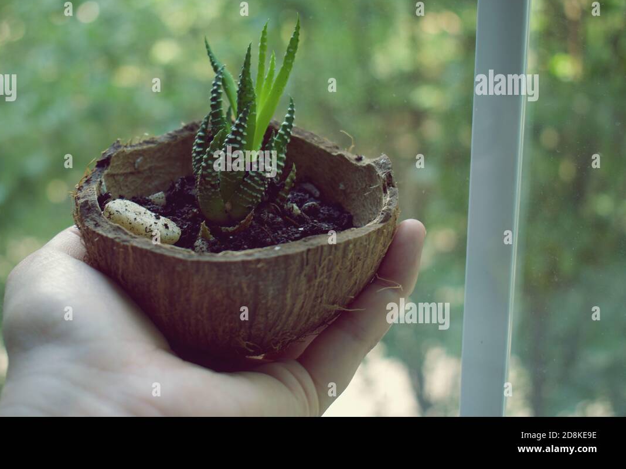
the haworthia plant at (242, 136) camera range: 13.1 inches
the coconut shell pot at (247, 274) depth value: 11.9 inches
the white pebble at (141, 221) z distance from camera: 13.2 inches
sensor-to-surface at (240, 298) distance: 12.0 inches
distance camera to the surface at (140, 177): 15.1 inches
